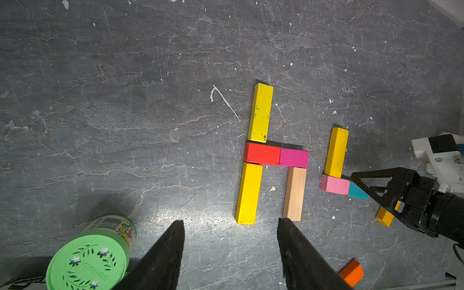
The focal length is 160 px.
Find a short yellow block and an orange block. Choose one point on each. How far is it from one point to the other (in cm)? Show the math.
Short yellow block: at (339, 137), depth ≈ 31.7 cm
Orange block: at (351, 274), depth ≈ 32.6 cm
Difference across the image ≈ 26.0 cm
Depth difference = 32.6 - 31.7 = 0.9 cm
Distance = sqrt(difference across the image^2 + depth difference^2) = sqrt(26.0^2 + 0.9^2) = 26.0 cm
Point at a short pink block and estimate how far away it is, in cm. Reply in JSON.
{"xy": [332, 184], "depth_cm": 31.1}
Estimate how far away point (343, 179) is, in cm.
31.9
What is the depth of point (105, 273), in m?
0.170
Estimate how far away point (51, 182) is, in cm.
19.4
